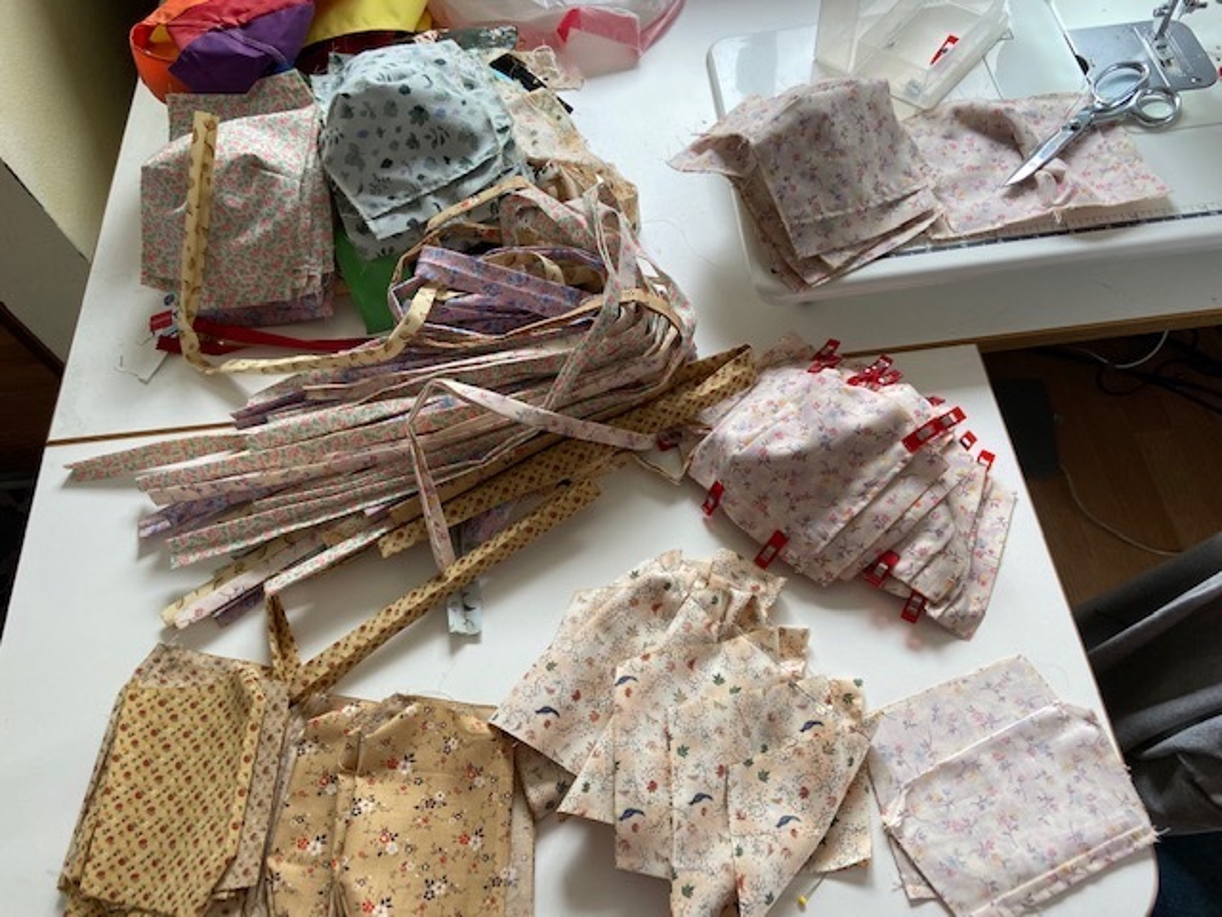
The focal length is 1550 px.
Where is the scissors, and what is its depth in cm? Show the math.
Location: (1108, 111)
Opposite edges: (1003, 186), (1163, 86)
Apparent size = sqrt((1163 - 1003)^2 + (186 - 86)^2) = 189 px
Actual size ≈ 14.7 cm
Distance from the camera = focal length * actual size / apparent size = 1550 * 14.7 / 189 = 120.6 cm
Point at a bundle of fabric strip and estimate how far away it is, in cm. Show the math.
Location: (428, 405)
Opposite edges: (170, 549), (663, 274)
Apparent size = sqrt((663 - 170)^2 + (549 - 274)^2) = 565 px
Actual size ≈ 41.8 cm
Distance from the camera = focal length * actual size / apparent size = 1550 * 41.8 / 565 = 114.7 cm
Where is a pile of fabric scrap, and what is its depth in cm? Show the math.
Location: (860, 482)
Opposite edges: (726, 402), (997, 566)
Apparent size = sqrt((997 - 726)^2 + (566 - 402)^2) = 317 px
Actual size ≈ 22.7 cm
Distance from the camera = focal length * actual size / apparent size = 1550 * 22.7 / 317 = 111.0 cm
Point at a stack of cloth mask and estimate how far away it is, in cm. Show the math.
Location: (904, 174)
Opposite edges: (674, 167), (1148, 170)
Apparent size = sqrt((1148 - 674)^2 + (170 - 167)^2) = 474 px
Actual size ≈ 36.0 cm
Distance from the camera = focal length * actual size / apparent size = 1550 * 36.0 / 474 = 117.7 cm
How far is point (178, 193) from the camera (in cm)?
120.4
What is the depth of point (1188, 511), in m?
1.639
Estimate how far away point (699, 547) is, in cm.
114.1
